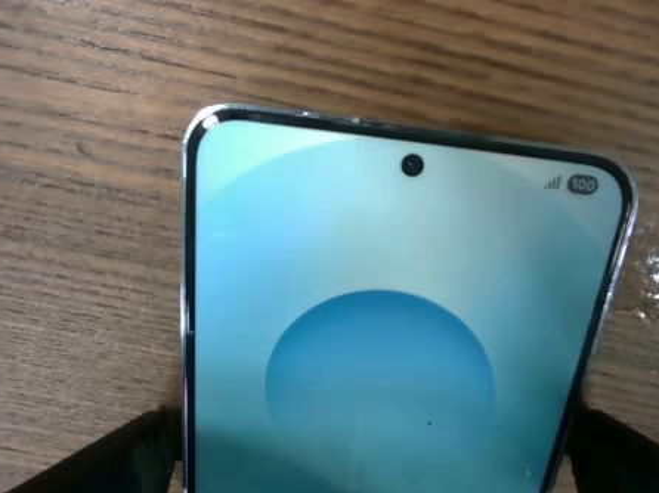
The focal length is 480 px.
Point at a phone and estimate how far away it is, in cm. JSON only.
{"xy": [402, 251], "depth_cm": 7.6}
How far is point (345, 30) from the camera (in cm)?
7.4
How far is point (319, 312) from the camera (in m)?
0.079
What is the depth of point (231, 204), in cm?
7.4
